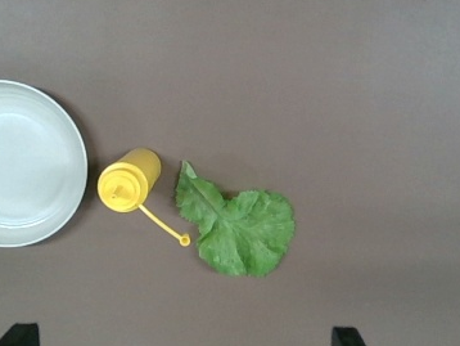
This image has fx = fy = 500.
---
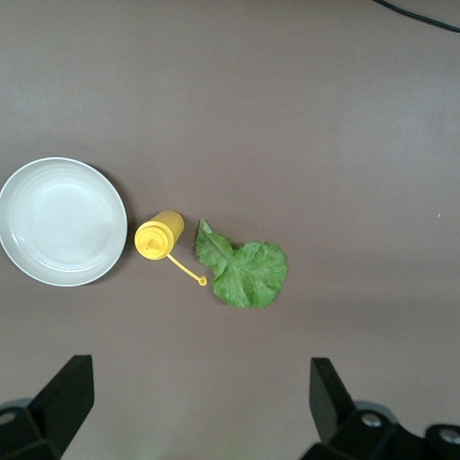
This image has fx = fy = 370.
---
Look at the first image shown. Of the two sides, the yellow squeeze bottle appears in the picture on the left.
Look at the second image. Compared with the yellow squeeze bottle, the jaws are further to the right in the image.
